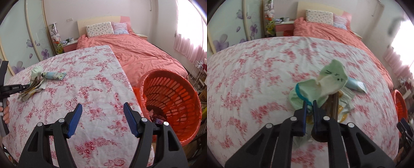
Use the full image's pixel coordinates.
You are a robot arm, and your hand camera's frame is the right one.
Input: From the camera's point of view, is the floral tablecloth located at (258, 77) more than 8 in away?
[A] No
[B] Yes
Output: A
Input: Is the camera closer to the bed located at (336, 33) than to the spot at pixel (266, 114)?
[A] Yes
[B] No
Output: B
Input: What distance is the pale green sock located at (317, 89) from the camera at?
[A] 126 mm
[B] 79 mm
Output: A
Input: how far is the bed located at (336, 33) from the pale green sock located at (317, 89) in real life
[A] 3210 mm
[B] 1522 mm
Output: B
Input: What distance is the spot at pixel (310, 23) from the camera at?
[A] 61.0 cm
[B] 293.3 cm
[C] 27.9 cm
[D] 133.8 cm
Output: D
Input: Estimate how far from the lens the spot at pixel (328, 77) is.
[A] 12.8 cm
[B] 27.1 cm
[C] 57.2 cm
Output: A
